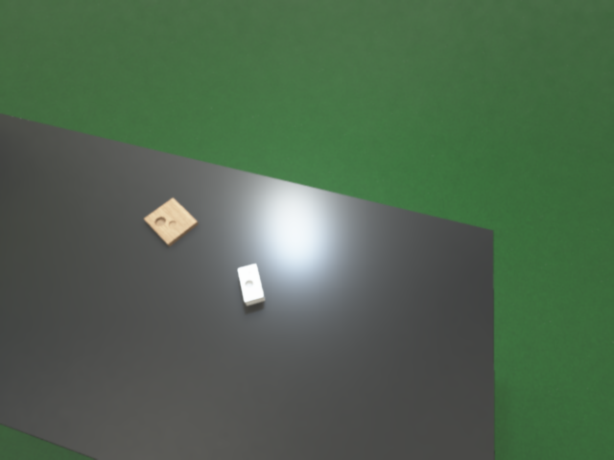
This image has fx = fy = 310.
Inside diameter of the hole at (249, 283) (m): 0.020
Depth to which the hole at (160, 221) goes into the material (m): 0.011
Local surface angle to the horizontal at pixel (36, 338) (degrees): 0
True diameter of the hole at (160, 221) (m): 0.028
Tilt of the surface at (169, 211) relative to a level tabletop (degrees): 0
